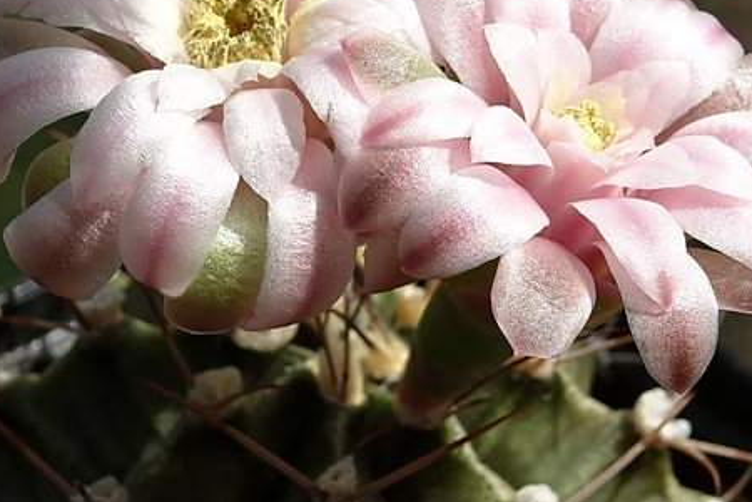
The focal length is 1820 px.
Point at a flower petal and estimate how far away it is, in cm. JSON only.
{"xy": [304, 246], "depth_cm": 13.7}
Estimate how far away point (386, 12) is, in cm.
14.5
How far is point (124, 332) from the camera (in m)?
0.192
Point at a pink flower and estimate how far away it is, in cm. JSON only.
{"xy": [585, 151], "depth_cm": 14.0}
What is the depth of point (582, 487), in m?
0.185
